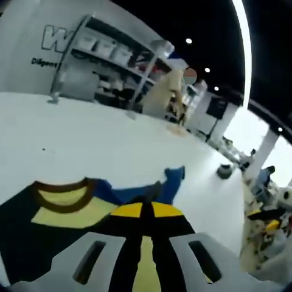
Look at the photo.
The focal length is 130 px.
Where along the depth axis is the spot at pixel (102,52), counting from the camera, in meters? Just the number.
1.556
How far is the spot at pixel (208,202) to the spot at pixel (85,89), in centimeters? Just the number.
173.0
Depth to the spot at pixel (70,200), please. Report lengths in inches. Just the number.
8.1
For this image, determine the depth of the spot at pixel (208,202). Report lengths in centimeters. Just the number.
43.3
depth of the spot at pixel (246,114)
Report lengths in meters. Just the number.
4.061
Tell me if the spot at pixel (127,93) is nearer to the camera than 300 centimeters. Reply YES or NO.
YES.
